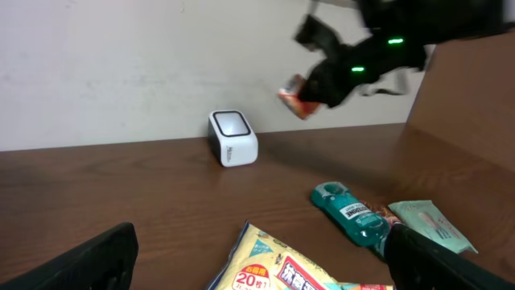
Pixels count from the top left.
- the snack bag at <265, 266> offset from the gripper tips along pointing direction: 13.2 centimeters.
